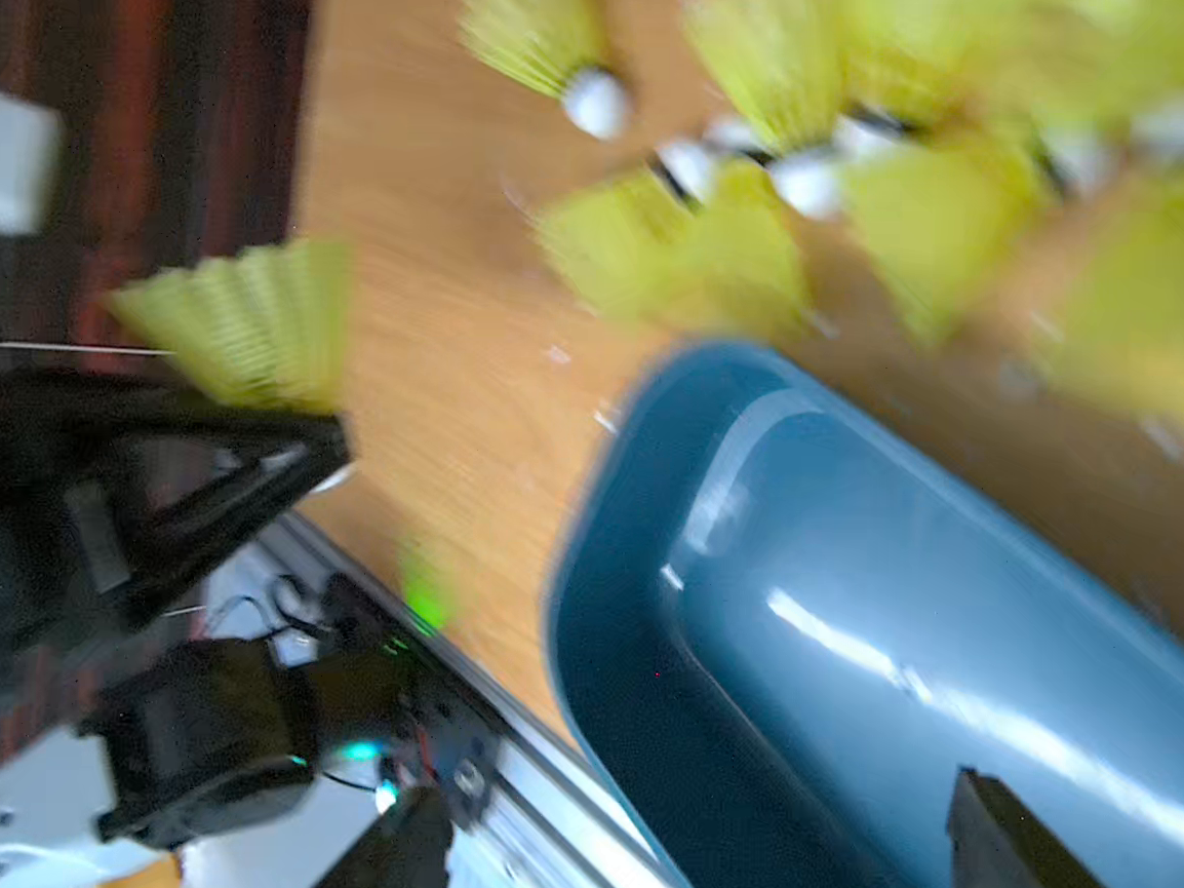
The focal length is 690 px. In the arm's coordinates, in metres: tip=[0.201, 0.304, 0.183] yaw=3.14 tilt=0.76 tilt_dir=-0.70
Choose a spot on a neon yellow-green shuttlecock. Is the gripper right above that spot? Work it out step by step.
Neon yellow-green shuttlecock: at (1179, 337)
Going straight down, the gripper lands at: (980, 591)
Offset right in the picture ≈ 0.055 m
Offset up in the picture ≈ 0.073 m
Picture right, in the arm's axes = (cos(yaw), sin(yaw)) = (cos(3.14), sin(3.14)) = (-1.000, 0.002)
Picture up, in the arm's axes = (-sin(yaw), cos(yaw)) = (-0.002, -1.000)
Move = offset right × picture right + offset up × picture up = 0.055 × (-1.000, 0.002) + 0.073 × (-0.002, -1.000) = (-0.055, -0.073) m
New position = tip + move = (0.201, 0.304) + (-0.055, -0.073) = (0.146, 0.231) m
Length of the move = √((-0.055)² + (-0.073)²) = 0.091 m
Lined up (within 0.02 m)? 0.091 ≥ 0.02, so no
